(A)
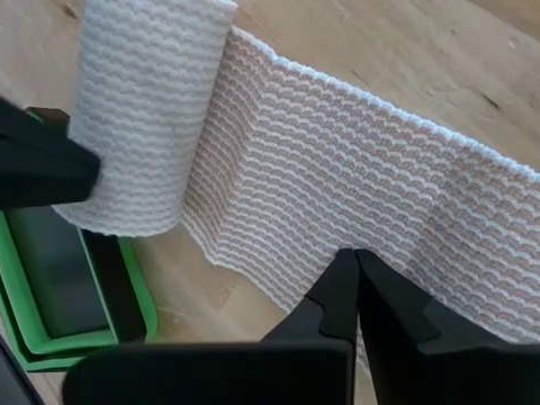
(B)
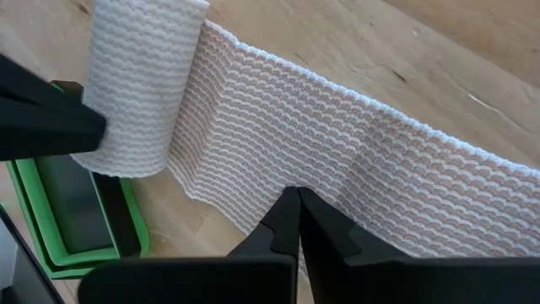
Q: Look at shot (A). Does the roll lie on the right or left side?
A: left
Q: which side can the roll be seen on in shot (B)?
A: left
